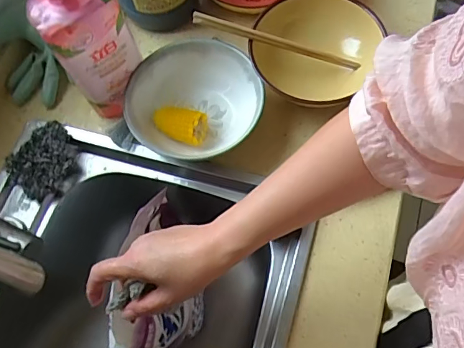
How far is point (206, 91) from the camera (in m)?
0.554
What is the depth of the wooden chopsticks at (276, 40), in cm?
58.7
